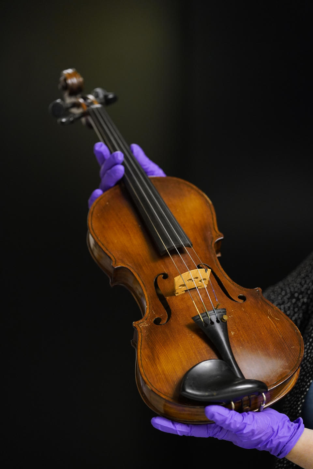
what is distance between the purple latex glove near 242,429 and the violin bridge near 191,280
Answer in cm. 18.2
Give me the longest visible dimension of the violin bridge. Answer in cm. 4.7
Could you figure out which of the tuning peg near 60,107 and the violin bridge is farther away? tuning peg
